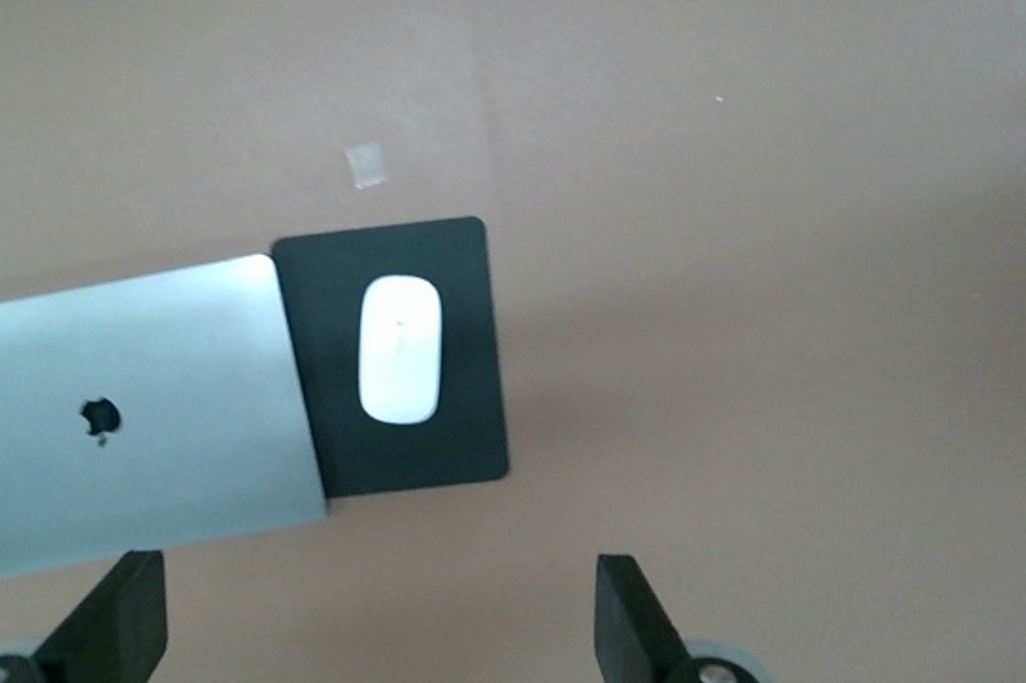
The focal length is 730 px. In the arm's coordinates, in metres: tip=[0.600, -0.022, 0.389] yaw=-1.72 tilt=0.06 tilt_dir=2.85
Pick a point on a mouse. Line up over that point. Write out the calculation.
Mouse: at (400, 348)
Spot straight below the gripper: (419, 300)
Gap right in the image ≈ -0.015 m
Gap up in the image ≈ -0.035 m
Image right, in the arm's axes = (cos(yaw), sin(yaw)) = (cos(-1.72), sin(-1.72)) = (-0.149, -0.989)
Image up, in the arm's axes = (-sin(yaw), cos(yaw)) = (0.989, -0.149)
Move = gap right × image right + gap up × image up = -0.015 × (-0.149, -0.989) + (-0.035) × (0.989, -0.149) = (-0.032, 0.020) m
New position = tip + move = (0.600, -0.022) + (-0.032, 0.020) = (0.568, -0.002) m
Distance to move = √((-0.032)² + 0.020²) = 0.038 m
Already lined up (within 0.02 m)? 0.038 ≥ 0.02, so no
